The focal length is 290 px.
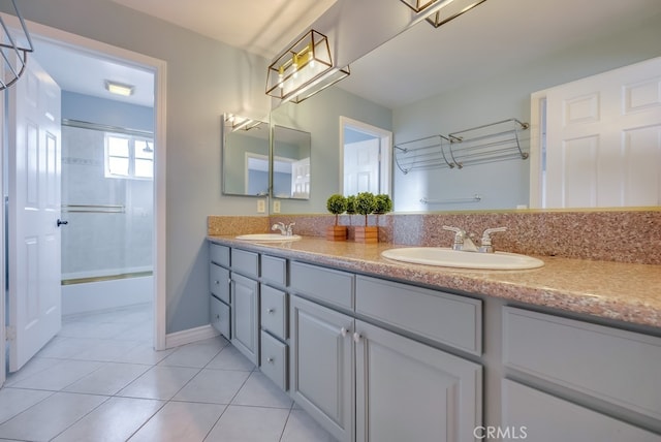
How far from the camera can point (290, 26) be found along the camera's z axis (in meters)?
2.04

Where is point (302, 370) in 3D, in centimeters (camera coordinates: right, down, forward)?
(-12, 64, 124)

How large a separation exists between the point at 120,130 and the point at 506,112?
3.75m

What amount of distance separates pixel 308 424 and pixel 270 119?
2.21 meters

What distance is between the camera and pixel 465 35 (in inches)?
50.1

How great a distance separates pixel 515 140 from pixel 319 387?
121cm

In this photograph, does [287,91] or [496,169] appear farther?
[287,91]

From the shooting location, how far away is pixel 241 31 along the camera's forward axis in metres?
2.13

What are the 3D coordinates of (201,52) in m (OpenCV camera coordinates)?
(-0.97, -1.27, 2.19)

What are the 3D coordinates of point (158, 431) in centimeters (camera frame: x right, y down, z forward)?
(-74, 91, 125)

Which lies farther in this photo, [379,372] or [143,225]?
[143,225]

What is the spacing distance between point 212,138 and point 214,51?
2.22 feet

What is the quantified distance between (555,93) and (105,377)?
255 centimetres

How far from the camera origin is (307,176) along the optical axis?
2.23 m

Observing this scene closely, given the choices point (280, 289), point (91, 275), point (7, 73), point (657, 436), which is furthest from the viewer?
point (91, 275)

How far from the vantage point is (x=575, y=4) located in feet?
3.12

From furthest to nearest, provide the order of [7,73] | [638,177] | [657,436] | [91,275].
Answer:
[91,275]
[7,73]
[638,177]
[657,436]

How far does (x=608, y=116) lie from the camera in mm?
898

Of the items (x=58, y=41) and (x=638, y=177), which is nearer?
(x=638, y=177)

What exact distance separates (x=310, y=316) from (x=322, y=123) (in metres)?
1.40

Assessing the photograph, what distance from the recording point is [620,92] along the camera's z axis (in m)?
0.87

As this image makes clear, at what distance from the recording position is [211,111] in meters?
2.23

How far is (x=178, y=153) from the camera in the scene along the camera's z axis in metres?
2.09
